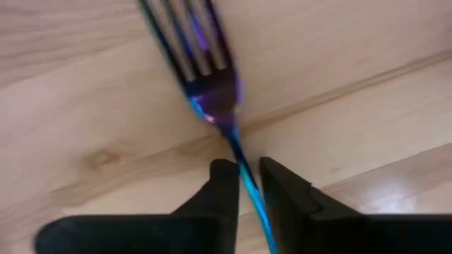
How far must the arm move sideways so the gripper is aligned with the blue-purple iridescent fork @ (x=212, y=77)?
Left: 1.6 centimetres

